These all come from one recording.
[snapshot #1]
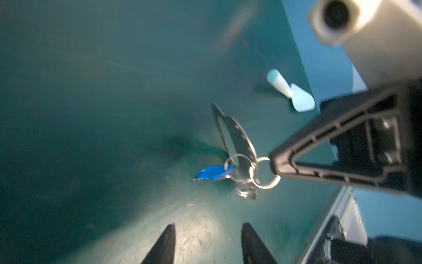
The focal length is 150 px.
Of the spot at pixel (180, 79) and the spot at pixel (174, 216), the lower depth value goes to the spot at pixel (174, 216).
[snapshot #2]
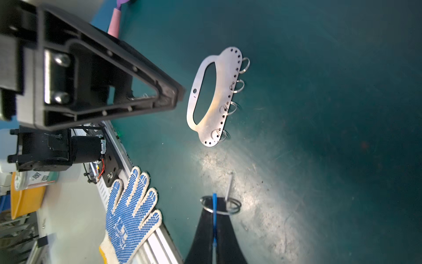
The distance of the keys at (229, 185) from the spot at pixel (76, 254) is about 20.4 inches.
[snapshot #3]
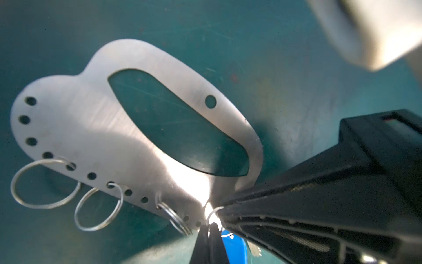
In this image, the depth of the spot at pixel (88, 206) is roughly 3.2 inches.
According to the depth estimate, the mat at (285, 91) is 4.6 inches from the camera.
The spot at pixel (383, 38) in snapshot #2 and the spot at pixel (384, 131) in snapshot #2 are 3.5 inches apart.
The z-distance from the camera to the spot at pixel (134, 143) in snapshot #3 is 3.3 inches.
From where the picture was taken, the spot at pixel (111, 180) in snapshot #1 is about 5.7 inches away.
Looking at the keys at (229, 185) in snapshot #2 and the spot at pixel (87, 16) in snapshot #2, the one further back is the keys at (229, 185) in snapshot #2.
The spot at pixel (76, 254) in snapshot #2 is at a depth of 16.2 inches.
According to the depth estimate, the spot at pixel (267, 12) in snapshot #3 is 4.0 inches from the camera.
